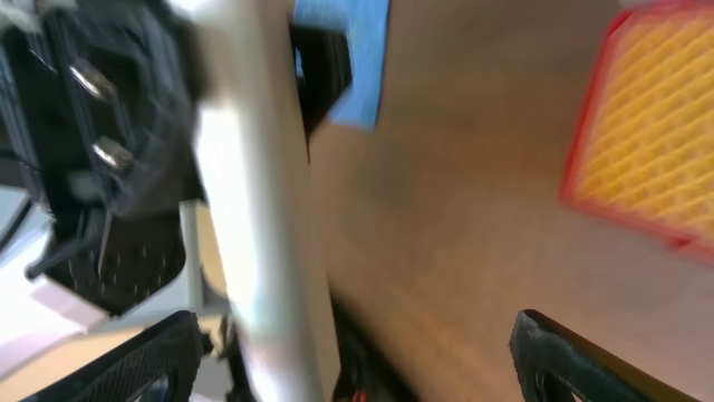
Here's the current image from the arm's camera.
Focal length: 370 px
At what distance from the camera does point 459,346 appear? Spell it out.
twelve inches
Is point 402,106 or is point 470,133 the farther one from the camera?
point 402,106
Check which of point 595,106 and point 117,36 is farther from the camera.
point 595,106
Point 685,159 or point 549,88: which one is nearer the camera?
point 685,159
